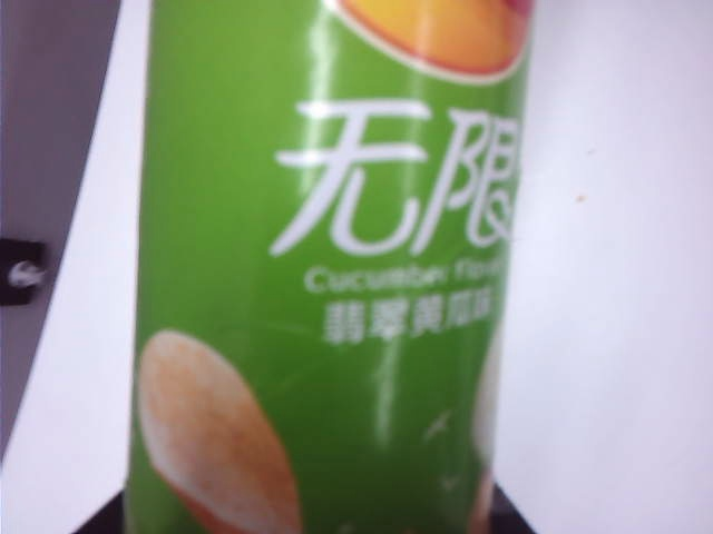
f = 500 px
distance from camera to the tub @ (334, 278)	2.1 inches
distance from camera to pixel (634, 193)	9.0 inches
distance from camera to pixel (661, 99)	9.0 inches
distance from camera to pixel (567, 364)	9.1 inches
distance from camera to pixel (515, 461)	9.2 inches
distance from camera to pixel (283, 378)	2.1 inches
